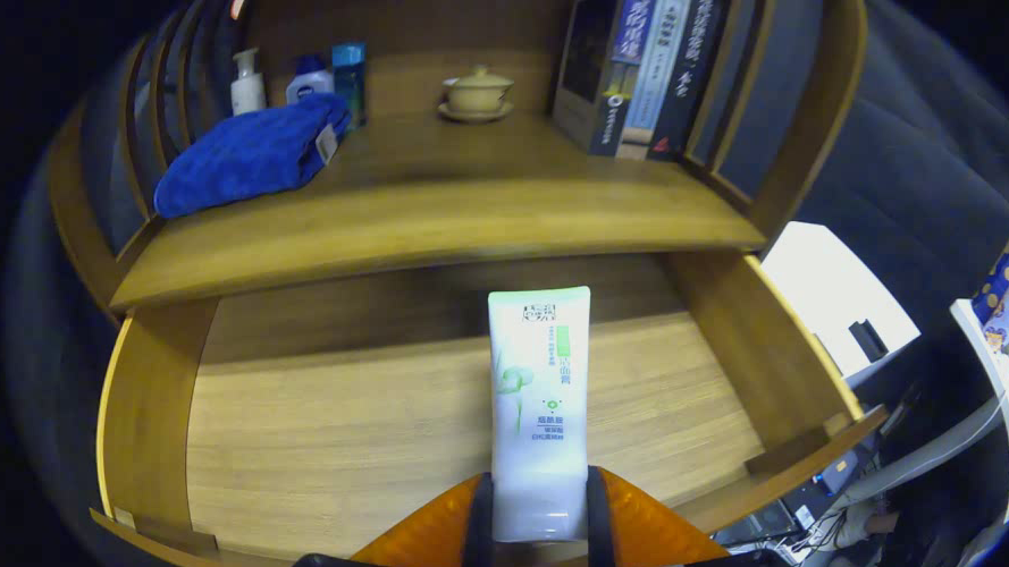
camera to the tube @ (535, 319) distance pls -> 15.4 centimeters.
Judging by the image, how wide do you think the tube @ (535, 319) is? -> 3.7 centimeters.
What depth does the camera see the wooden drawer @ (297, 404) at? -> 23.9 centimeters.
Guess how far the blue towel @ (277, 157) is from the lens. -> 20.6 centimeters.
